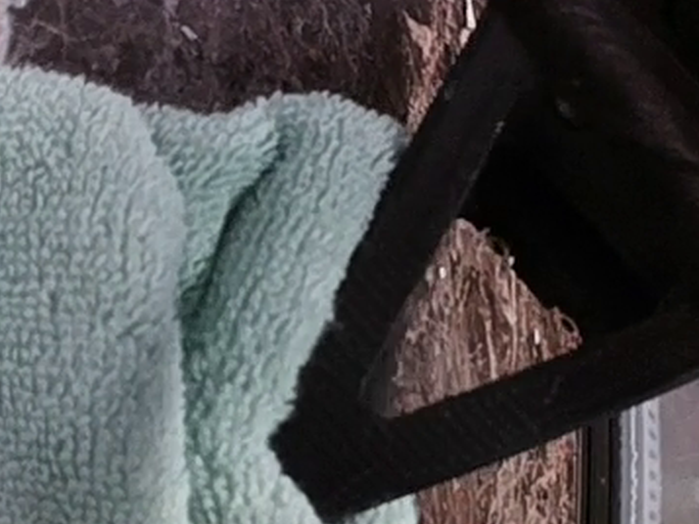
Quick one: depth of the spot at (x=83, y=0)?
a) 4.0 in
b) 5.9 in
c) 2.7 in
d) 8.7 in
a)
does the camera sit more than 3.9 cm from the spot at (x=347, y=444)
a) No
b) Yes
b)
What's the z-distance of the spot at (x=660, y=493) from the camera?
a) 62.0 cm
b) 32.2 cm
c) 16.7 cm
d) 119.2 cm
b)
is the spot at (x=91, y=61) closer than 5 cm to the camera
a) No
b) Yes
a)
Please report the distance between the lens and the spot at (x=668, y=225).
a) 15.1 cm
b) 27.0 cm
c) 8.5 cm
c)
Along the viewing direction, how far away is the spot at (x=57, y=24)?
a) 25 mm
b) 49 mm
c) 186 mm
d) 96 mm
d)
